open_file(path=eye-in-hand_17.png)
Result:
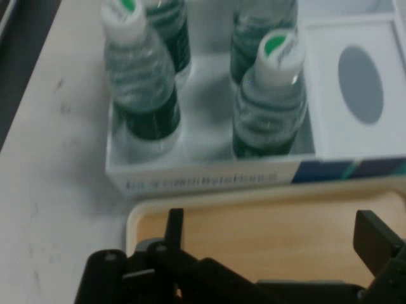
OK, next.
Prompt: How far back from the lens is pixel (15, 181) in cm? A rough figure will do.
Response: 43

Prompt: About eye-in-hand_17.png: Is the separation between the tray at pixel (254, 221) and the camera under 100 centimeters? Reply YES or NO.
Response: YES

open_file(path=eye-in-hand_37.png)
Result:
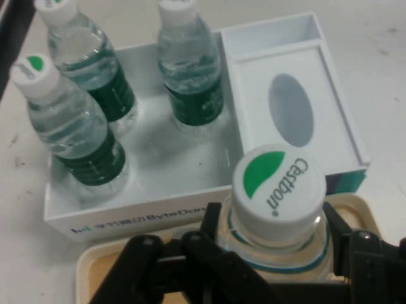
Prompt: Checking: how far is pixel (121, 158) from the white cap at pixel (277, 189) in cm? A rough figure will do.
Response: 29

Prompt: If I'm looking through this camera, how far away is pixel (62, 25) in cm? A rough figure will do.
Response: 33

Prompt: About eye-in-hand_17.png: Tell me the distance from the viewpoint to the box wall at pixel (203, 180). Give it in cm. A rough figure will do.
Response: 38

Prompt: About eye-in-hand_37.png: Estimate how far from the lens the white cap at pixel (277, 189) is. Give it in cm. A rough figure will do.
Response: 14

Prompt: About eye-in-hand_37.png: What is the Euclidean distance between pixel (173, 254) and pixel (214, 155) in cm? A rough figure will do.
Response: 31

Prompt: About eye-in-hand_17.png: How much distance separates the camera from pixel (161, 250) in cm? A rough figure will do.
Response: 13

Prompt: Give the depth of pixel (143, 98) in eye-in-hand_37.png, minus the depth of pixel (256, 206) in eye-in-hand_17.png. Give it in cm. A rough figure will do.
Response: 9

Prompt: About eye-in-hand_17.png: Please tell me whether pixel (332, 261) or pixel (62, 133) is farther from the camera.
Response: pixel (62, 133)

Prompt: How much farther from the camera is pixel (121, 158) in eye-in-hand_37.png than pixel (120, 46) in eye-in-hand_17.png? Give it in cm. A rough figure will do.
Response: 12

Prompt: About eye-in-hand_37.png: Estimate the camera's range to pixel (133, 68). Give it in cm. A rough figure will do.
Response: 47

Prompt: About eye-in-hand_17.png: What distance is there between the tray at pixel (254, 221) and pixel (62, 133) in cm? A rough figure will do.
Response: 24

